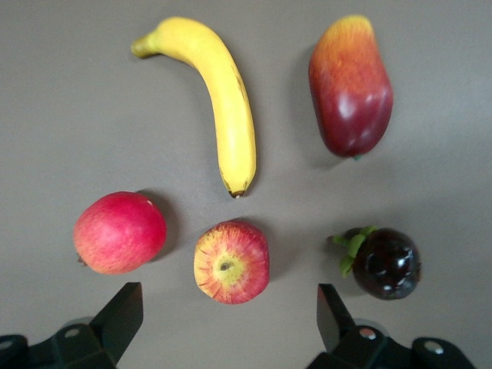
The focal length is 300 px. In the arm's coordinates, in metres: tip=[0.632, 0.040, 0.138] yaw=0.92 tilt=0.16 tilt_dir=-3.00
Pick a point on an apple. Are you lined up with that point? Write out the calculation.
Apple: at (231, 265)
Where the gripper would land: (247, 265)
Error right in the picture ≈ -0.014 m
Error up in the picture ≈ -0.002 m
Picture right, in the arm's axes = (cos(yaw), sin(yaw)) = (cos(0.92), sin(0.92)) = (0.606, 0.796)
Picture up, in the arm's axes = (-sin(yaw), cos(yaw)) = (-0.796, 0.606)
Move = error right × picture right + error up × picture up = -0.014 × (0.606, 0.796) + (-0.002) × (-0.796, 0.606) = (-0.007, -0.012) m
New position = tip + move = (0.632, 0.040) + (-0.007, -0.012) = (0.625, 0.028) m
Distance to move = √((-0.007)² + (-0.012)²) = 0.014 m
Lined up (within 0.02 m)? 0.014 < 0.02, so yes
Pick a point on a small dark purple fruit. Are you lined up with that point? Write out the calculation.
Small dark purple fruit: at (383, 257)
Where the gripper would land: (247, 265)
Error right in the picture ≈ 0.111 m
Error up in the picture ≈ 0.004 m
Picture right, in the arm's axes = (cos(yaw), sin(yaw)) = (cos(0.92), sin(0.92)) = (0.606, 0.796)
Picture up, in the arm's axes = (-sin(yaw), cos(yaw)) = (-0.796, 0.606)
Move = error right × picture right + error up × picture up = 0.111 × (0.606, 0.796) + 0.004 × (-0.796, 0.606) = (0.064, 0.091) m
New position = tip + move = (0.632, 0.040) + (0.064, 0.091) = (0.696, 0.131) m
Distance to move = √(0.064² + 0.091²) = 0.111 m
Lined up (within 0.02 m)? 0.111 ≥ 0.02, so no
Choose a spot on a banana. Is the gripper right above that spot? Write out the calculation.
Banana: at (181, 38)
Where the gripper would land: (247, 265)
Error right in the picture ≈ -0.061 m
Error up in the picture ≈ 0.205 m
Picture right, in the arm's axes = (cos(yaw), sin(yaw)) = (cos(0.92), sin(0.92)) = (0.606, 0.796)
Picture up, in the arm's axes = (-sin(yaw), cos(yaw)) = (-0.796, 0.606)
Move = error right × picture right + error up × picture up = -0.061 × (0.606, 0.796) + 0.205 × (-0.796, 0.606) = (-0.200, 0.076) m
New position = tip + move = (0.632, 0.040) + (-0.200, 0.076) = (0.432, 0.116) m
Distance to move = √((-0.200)² + 0.076²) = 0.214 m
Lined up (within 0.02 m)? 0.214 ≥ 0.02, so no
